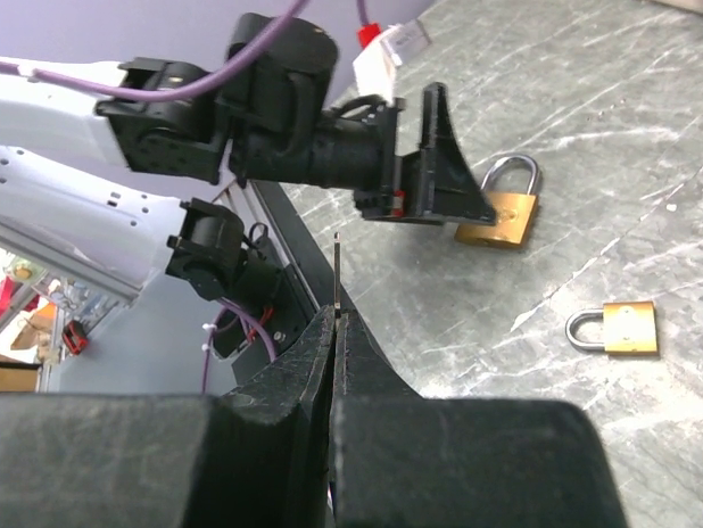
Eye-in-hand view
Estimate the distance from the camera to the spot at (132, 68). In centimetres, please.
Close to 32.0 cm.
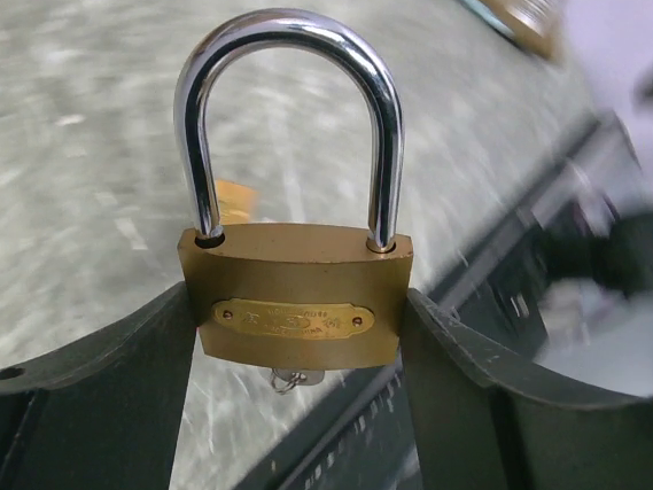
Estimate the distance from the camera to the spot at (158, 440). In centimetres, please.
Close to 10.8 cm.
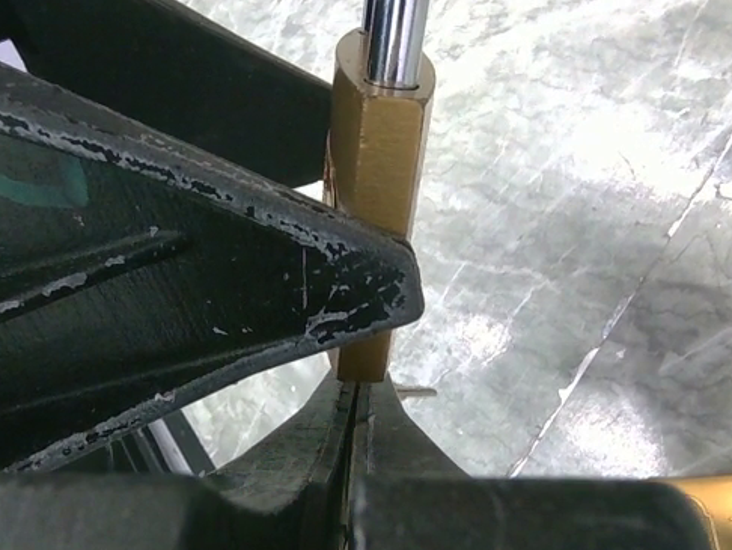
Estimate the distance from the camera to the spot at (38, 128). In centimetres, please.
Close to 6.7 cm.
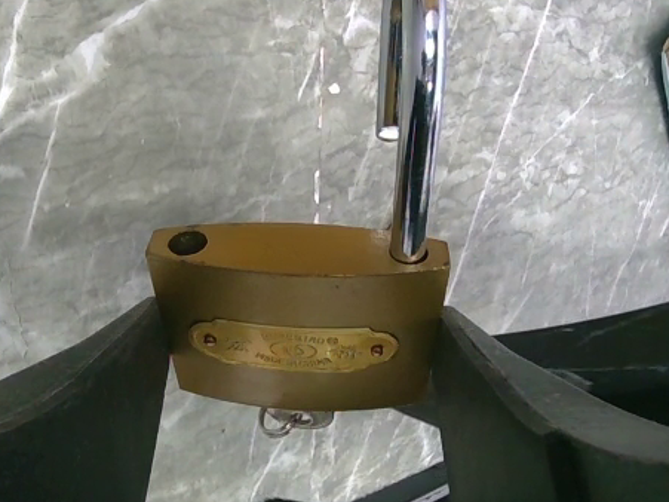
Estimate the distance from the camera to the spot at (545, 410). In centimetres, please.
Close to 8.0 cm.
